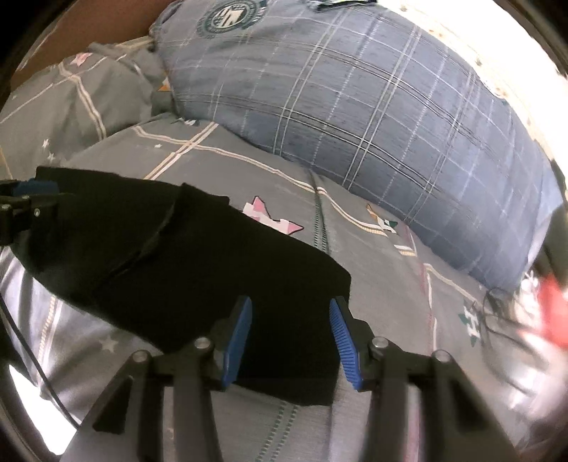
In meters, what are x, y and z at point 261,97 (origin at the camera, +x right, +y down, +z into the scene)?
(-0.054, -0.289, 0.357)

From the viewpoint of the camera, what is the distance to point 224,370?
6.6cm

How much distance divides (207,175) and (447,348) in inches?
16.20

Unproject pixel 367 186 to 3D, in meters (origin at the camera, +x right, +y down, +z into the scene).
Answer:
(0.159, -0.118, 0.411)

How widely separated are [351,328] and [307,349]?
0.233 feet

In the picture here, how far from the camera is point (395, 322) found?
8.75 inches

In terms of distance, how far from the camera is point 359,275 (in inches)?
9.75

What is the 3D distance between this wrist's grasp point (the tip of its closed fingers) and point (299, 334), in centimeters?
3.6

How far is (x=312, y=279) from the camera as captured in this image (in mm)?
180

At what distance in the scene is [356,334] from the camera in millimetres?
84

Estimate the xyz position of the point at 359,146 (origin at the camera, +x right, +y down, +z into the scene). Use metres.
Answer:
(0.135, -0.186, 0.371)

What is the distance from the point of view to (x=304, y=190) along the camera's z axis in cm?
33.0

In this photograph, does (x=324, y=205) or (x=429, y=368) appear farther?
(x=324, y=205)

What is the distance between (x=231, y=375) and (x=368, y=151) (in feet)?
1.362

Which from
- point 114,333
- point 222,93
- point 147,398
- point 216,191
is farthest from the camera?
point 222,93

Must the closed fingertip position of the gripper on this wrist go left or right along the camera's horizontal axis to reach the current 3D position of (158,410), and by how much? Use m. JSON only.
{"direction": "left", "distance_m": 0.046}

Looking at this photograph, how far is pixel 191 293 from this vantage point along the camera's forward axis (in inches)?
5.53

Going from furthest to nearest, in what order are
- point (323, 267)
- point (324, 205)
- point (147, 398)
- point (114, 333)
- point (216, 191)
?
point (324, 205) > point (216, 191) > point (323, 267) > point (114, 333) > point (147, 398)

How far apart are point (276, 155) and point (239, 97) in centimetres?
15.0

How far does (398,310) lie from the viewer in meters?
0.235

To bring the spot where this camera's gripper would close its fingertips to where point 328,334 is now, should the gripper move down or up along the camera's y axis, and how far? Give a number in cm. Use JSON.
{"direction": "down", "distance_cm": 3.2}

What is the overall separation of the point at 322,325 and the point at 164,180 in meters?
0.245

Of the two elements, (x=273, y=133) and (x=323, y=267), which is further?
(x=273, y=133)

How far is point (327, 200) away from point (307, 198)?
0.029 m

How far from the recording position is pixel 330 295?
17.8 cm

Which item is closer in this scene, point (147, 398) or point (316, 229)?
point (147, 398)

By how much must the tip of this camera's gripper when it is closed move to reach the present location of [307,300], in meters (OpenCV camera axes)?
(0.014, 0.007, 0.039)
